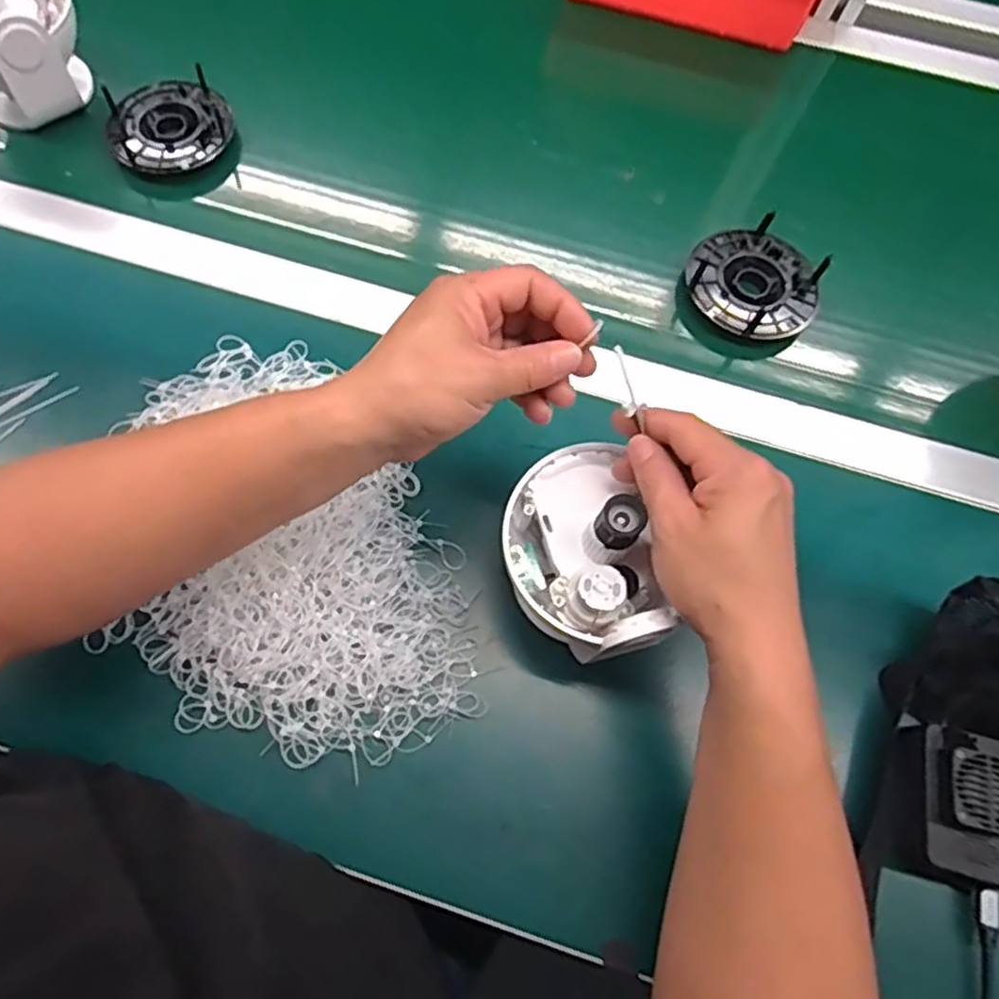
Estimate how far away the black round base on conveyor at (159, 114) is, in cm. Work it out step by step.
Edge pixels: (106, 135), (231, 108)
Actual span ≈ 10.9 cm
Span in pixels = sqrt((231 - 106)^2 + (135 - 108)^2) = 128 px
Focal length ≈ 710 px
Distance = focal length * actual span / span in pixels = 710 * 10.9 / 128 = 60.5 cm
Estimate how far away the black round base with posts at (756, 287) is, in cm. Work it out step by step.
Edge pixels: (699, 242), (809, 325)
Actual span ≈ 11.0 cm
Span in pixels = sqrt((809 - 699)^2 + (325 - 242)^2) = 138 px
Distance = focal length * actual span / span in pixels = 710 * 11.0 / 138 = 56.6 cm
